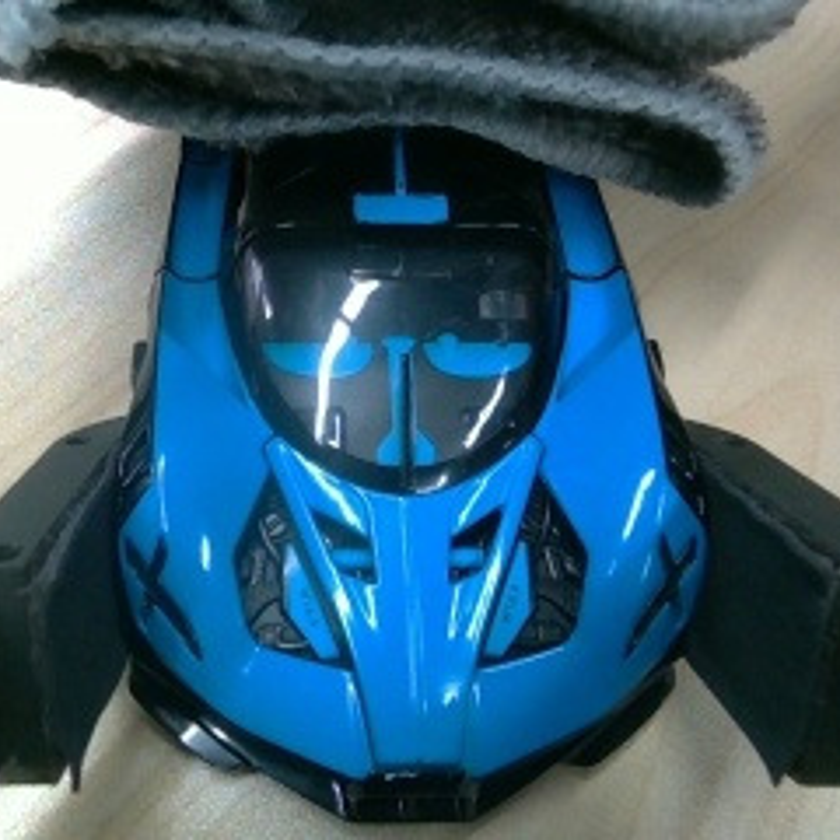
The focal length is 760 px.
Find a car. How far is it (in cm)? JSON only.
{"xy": [414, 498], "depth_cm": 7.8}
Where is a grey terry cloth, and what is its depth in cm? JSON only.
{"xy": [572, 78], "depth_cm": 8.2}
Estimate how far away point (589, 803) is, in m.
0.09
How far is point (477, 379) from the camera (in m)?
0.08
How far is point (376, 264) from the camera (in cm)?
8.6
